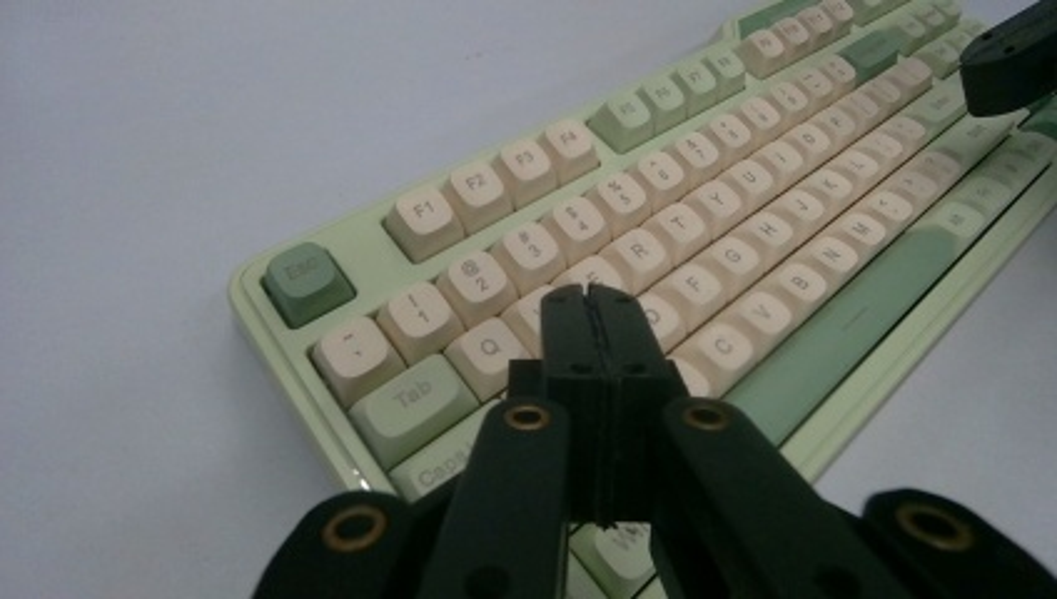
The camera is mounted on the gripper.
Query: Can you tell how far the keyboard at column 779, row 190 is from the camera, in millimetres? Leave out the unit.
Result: 194
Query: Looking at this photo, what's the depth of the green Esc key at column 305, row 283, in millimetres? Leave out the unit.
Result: 141
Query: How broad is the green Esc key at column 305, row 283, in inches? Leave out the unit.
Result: 0.7
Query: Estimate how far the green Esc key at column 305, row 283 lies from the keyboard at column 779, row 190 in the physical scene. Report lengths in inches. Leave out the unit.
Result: 6.3
